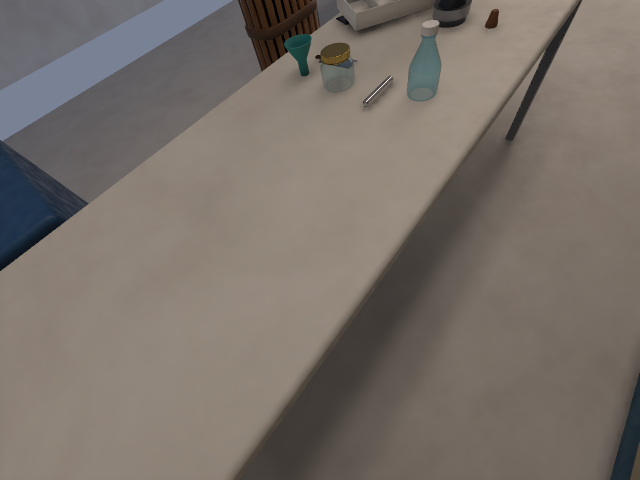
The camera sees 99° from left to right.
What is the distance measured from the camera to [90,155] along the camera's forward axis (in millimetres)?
2661

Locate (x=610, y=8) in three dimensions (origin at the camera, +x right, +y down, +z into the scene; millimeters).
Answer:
(2526, -2013, 2378)

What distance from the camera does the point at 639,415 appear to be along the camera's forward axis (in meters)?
0.949

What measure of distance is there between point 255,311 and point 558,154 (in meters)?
2.077

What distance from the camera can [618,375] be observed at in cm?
106.8

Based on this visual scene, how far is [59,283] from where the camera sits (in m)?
0.574

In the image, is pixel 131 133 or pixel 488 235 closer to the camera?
pixel 488 235

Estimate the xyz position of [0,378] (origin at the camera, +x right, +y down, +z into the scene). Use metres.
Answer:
(-0.562, 0.243, 0.481)

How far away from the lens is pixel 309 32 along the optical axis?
1358 mm

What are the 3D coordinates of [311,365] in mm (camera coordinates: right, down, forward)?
(-13, 185, 404)

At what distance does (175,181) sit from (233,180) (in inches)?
6.36

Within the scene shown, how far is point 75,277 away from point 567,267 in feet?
6.089

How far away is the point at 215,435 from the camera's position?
374 mm

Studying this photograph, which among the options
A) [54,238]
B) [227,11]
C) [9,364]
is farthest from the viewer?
[227,11]

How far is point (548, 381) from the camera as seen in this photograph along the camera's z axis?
1097 millimetres

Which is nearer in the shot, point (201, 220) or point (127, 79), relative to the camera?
point (201, 220)

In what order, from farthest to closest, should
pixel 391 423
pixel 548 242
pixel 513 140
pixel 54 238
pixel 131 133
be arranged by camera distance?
pixel 131 133 > pixel 513 140 > pixel 548 242 > pixel 391 423 > pixel 54 238

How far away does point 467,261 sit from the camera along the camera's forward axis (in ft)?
4.654

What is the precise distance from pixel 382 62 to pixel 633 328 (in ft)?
4.823

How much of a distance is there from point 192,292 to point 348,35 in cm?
96.1

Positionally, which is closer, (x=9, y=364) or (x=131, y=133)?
(x=9, y=364)

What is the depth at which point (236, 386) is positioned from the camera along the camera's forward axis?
0.403m

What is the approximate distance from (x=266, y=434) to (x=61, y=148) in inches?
149.26
